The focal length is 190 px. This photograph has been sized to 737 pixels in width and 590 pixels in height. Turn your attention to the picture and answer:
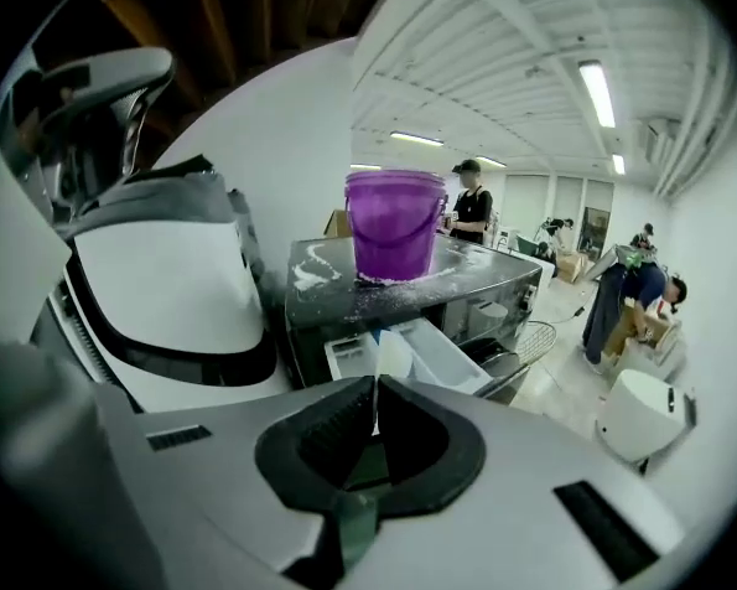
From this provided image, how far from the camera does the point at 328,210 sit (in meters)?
1.491

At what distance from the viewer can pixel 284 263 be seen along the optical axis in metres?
1.496

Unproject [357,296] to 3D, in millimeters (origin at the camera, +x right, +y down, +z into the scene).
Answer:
(-16, 3, 262)

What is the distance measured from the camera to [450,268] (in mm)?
359

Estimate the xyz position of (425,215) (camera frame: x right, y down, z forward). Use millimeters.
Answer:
(80, -112, 242)

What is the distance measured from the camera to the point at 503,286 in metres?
0.296

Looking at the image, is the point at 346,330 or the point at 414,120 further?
the point at 414,120

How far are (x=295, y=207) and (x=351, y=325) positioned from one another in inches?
57.74

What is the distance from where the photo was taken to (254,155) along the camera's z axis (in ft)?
3.458

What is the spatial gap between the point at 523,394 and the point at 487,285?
1569mm

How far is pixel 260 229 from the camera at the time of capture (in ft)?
4.276

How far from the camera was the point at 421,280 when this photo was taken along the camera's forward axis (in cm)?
30.2

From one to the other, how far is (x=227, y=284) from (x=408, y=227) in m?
0.362

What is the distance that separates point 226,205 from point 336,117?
4.758 feet

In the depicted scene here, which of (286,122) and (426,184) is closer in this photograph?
(426,184)

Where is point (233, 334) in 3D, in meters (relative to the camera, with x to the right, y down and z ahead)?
(-0.287, 0.086, 0.349)

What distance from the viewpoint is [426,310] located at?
0.261 m

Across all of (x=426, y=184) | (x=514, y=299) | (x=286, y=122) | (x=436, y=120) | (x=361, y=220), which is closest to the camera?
(x=426, y=184)

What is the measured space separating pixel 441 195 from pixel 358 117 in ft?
12.528

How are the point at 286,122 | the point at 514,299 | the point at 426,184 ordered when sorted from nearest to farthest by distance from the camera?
1. the point at 426,184
2. the point at 514,299
3. the point at 286,122

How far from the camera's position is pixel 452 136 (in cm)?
301.4

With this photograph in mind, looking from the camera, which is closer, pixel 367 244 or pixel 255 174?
pixel 367 244

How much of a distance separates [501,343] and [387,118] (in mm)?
3976
